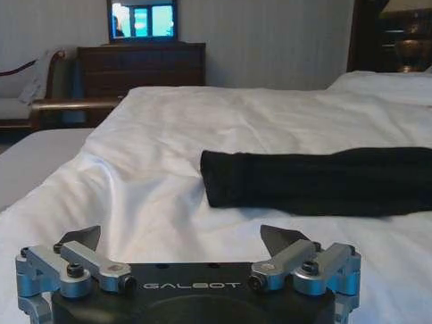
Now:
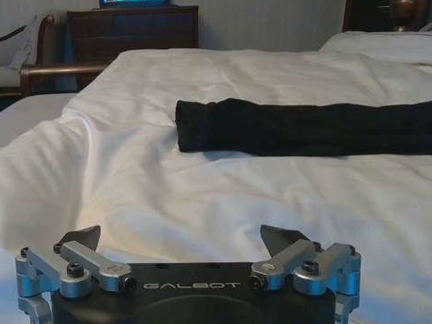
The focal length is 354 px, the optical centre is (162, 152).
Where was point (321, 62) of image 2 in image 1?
[335, 103]
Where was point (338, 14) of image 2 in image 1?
[343, 53]
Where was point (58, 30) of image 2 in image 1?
[68, 65]
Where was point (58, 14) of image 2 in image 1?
[68, 50]
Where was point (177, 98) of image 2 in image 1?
[198, 144]
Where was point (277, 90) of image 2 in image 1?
[297, 135]
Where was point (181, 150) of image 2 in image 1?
[211, 206]
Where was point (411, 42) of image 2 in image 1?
[423, 84]
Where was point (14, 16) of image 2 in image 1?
[26, 50]
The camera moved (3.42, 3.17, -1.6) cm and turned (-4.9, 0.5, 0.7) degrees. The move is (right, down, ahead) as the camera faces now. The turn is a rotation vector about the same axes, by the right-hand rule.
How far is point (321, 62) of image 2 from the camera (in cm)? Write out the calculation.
Match in image 1: (335, 103)
Lens distortion: small
Without the rotation = (335, 103) rotated by (4.9, -0.5, -0.7) degrees = (333, 70)
Parallax in x = 333 - 321 = 12 px
Pixels from centre = 333 - 162 = 171 px
Depth = (focal length * move right - pixels from centre * move ahead) / parallax = (354 * 3.42 - 171 * (-1.6)) / 12 = (1210.68 - (-273.6)) / 12 = 1484.28 / 12 = 123.7 cm
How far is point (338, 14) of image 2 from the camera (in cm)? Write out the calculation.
Match in image 1: (343, 53)
Lens distortion: small
Without the rotation = (343, 53) rotated by (4.9, -0.5, -0.7) degrees = (343, 18)
Parallax in x = 343 - 338 = 5 px, too small to triangulate
Depth: about 354.6 cm
